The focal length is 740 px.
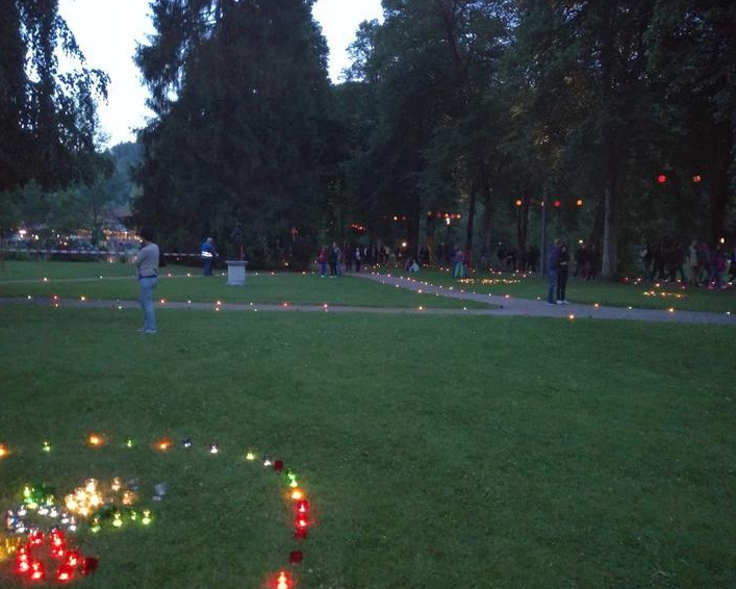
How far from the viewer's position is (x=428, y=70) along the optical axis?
1770 inches

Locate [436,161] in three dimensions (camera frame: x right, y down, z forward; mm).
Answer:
(4032, -7788, 43185)

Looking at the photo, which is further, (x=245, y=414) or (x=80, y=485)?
(x=245, y=414)

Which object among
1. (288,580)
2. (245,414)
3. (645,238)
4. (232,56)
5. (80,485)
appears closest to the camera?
(288,580)

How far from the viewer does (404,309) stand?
19.5 metres

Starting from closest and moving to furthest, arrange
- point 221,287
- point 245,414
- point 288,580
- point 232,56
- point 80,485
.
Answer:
point 288,580
point 80,485
point 245,414
point 221,287
point 232,56

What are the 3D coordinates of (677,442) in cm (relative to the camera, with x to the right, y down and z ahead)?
(292, 140, 695)

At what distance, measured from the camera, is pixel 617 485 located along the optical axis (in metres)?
5.76

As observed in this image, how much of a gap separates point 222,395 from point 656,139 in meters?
28.0

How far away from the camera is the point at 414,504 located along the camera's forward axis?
17.4 feet

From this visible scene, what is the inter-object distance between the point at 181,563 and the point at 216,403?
379cm

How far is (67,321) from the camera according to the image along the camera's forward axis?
14.9 metres

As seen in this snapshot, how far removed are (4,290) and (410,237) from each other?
3679 cm

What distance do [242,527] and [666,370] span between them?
7700 mm

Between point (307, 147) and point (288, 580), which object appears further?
point (307, 147)

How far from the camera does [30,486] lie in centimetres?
549

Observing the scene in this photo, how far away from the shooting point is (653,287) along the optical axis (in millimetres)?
29945

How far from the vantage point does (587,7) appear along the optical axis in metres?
30.3

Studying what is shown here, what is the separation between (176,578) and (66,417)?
12.5 ft

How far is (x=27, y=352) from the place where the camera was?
1093cm

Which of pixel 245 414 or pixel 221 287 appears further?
pixel 221 287

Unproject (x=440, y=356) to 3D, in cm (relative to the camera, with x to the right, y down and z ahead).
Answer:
(112, 96, 1135)

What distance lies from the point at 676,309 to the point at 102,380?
16070 millimetres
